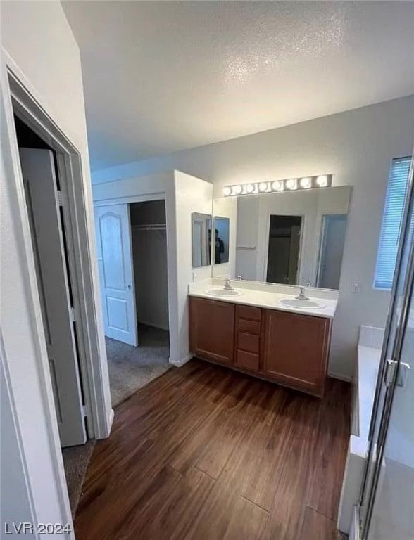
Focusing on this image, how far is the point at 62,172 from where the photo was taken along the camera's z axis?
1439 mm

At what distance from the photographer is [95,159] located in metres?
3.73

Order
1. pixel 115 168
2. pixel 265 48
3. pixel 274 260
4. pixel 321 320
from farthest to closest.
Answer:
1. pixel 115 168
2. pixel 274 260
3. pixel 321 320
4. pixel 265 48

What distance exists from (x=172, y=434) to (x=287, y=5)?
113 inches

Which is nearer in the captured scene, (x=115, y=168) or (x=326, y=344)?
(x=326, y=344)

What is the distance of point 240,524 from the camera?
125 centimetres

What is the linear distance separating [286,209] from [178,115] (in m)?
1.53

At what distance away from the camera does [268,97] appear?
1.99m

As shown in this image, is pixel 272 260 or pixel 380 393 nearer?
pixel 380 393

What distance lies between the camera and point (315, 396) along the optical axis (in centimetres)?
226

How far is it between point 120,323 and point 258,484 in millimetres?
2534

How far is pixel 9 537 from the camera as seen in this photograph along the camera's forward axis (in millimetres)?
664

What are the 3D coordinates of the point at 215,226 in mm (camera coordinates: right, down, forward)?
(111, -603, 3119)

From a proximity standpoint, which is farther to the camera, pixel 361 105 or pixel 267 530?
pixel 361 105

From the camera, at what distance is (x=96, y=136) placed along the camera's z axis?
2791 millimetres

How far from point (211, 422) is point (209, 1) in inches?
111

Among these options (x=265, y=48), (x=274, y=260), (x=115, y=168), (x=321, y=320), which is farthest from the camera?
(x=115, y=168)

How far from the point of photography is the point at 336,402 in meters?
2.19

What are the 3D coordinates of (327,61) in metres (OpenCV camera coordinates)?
(0.83, -1.43, 1.56)

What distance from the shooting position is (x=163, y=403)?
7.08 feet

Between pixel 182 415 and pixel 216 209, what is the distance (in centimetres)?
239

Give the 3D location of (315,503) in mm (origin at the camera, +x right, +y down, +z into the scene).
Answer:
(650, 1395, 1359)

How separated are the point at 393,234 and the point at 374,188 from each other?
1.57ft
